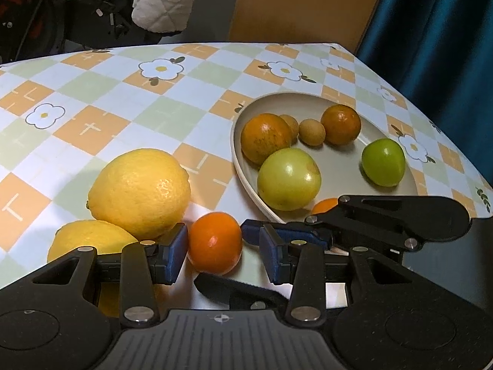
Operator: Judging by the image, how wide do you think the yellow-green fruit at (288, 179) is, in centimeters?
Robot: About 4.8 cm.
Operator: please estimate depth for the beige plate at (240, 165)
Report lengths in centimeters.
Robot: 23.0 cm from the camera.
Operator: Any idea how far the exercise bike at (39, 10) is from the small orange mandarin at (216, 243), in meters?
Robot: Straight line: 1.145 m.
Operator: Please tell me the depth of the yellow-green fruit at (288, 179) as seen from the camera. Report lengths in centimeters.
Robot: 19.5 cm, roughly.
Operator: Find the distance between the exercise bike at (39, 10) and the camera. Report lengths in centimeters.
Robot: Roughly 80.3 cm from the viewpoint.
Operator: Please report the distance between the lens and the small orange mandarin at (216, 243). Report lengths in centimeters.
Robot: It's roughly 16.3 cm from the lens.
